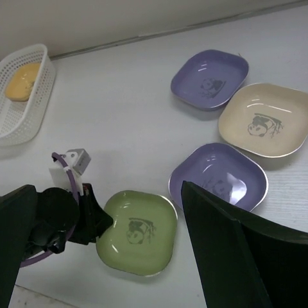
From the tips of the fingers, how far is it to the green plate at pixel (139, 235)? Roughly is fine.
35 centimeters
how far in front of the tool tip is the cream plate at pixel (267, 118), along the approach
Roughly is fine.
28 centimeters
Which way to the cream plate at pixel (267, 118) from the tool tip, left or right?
right
